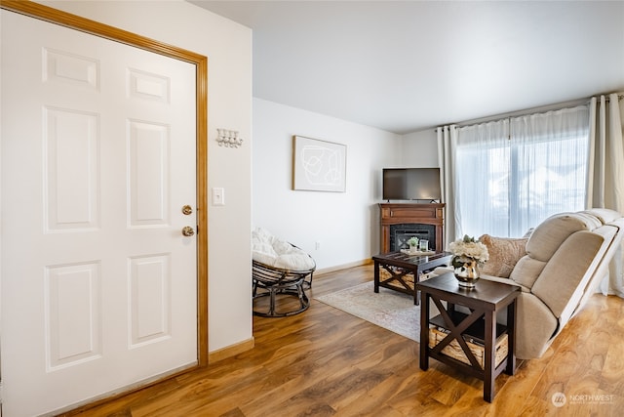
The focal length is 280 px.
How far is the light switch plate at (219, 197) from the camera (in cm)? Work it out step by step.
Edges: (218, 187), (218, 206)
True span ≈ 13.1 cm
Apparent span = 206 - 187 = 19 px
Distance = focal length * true span / apparent span = 280 * 13.1 / 19 = 193.1 cm
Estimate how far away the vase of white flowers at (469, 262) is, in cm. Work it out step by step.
Edges: (468, 235), (468, 288)
True span ≈ 33.8 cm
Apparent span = 288 - 235 = 53 px
Distance = focal length * true span / apparent span = 280 * 33.8 / 53 = 178.6 cm
